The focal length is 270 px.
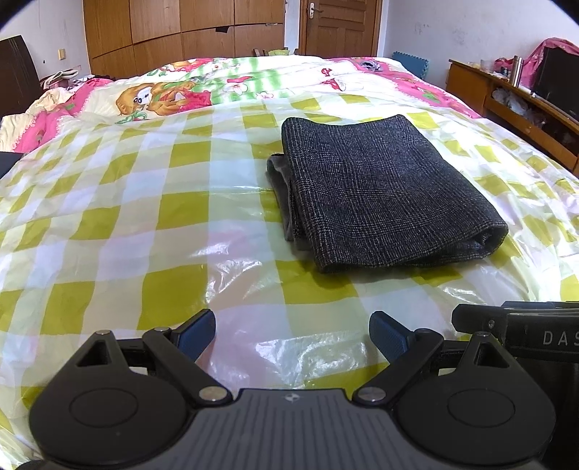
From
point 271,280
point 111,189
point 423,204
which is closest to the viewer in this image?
point 271,280

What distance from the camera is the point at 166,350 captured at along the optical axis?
7.8 cm

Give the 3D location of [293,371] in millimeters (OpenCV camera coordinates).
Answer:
(0, 71, 147)

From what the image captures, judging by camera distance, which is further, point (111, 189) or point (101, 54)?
point (101, 54)

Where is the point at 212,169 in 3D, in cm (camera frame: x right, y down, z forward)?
(-9.8, -9.7, 30.8)

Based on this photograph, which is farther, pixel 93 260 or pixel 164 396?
pixel 93 260

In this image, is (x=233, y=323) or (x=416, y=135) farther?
(x=416, y=135)

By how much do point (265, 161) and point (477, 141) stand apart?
0.44 metres

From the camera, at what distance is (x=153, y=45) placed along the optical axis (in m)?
1.50

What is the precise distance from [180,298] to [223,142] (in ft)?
0.83

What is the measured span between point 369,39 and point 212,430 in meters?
3.44

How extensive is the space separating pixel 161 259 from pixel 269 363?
0.13m

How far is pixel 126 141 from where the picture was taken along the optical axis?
1.168 feet

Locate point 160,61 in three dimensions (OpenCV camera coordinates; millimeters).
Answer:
(-1090, -1531, 1613)

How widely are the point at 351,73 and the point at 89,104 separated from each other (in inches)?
36.21

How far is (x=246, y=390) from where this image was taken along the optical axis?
0.06 m

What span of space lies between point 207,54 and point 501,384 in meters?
2.43

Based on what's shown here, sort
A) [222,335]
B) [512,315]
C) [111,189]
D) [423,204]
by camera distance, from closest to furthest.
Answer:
[512,315]
[222,335]
[423,204]
[111,189]

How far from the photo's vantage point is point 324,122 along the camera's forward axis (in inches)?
17.03

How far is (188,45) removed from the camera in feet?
5.21

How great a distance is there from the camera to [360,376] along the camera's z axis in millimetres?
147

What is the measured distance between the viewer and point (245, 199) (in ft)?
0.91

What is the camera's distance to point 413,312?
17.9cm
